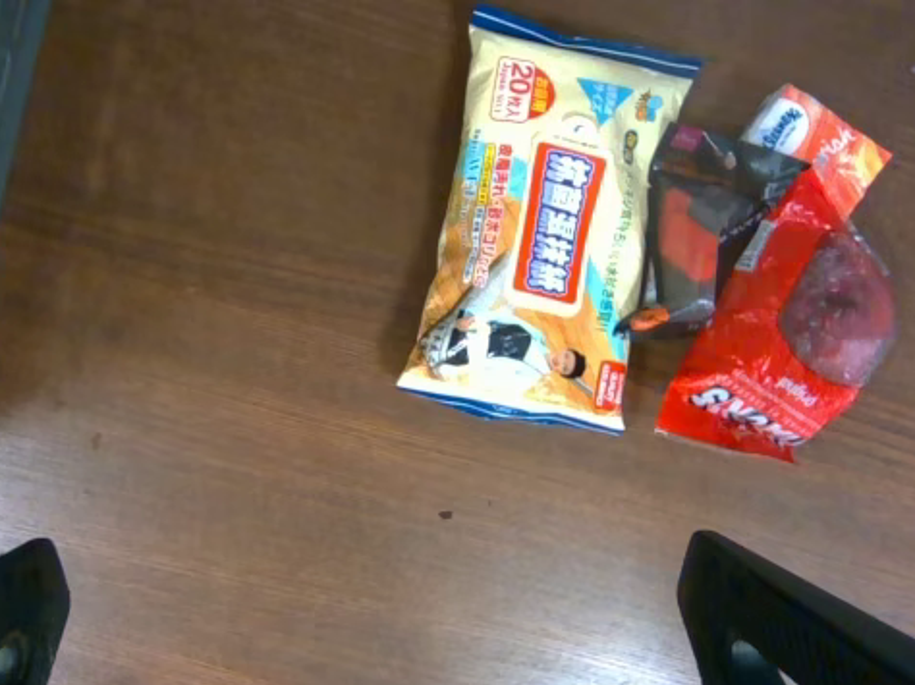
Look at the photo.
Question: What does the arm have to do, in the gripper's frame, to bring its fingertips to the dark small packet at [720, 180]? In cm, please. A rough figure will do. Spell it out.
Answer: Right by twenty centimetres; up by zero centimetres; forward by twenty-nine centimetres

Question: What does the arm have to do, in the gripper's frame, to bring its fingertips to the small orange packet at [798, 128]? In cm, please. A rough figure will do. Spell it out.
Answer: Right by twenty-four centimetres; up by three centimetres; forward by thirty-one centimetres

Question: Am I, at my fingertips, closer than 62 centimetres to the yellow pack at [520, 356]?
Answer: Yes

